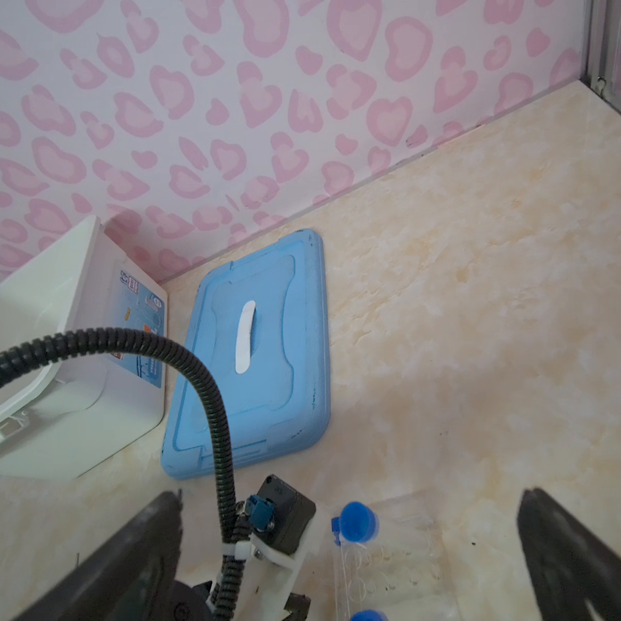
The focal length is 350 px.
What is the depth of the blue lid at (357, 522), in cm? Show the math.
Physical span ~ 1.9 cm
Edges: (339, 522), (377, 522)
Apparent span = 377 - 339 = 38 px
Distance from the camera = focal length * physical span / apparent span = 350 * 1.9 / 38 = 17.5 cm
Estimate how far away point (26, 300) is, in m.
0.601
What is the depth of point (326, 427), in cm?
38.6
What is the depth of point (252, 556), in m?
0.209
